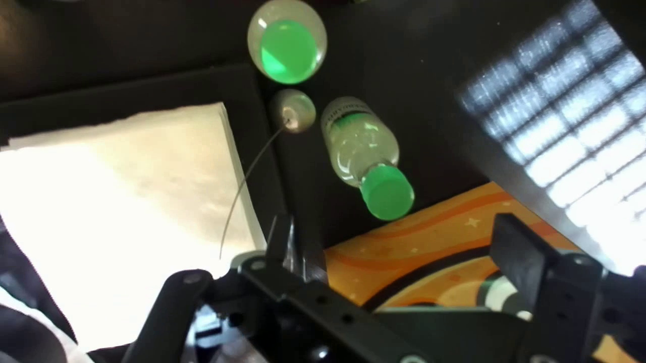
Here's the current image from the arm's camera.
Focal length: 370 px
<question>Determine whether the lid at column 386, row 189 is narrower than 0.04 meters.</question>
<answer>yes</answer>
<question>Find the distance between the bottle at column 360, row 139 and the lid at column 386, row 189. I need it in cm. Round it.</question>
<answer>6 centimeters</answer>
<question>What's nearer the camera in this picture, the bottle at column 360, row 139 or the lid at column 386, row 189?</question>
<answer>the lid</answer>
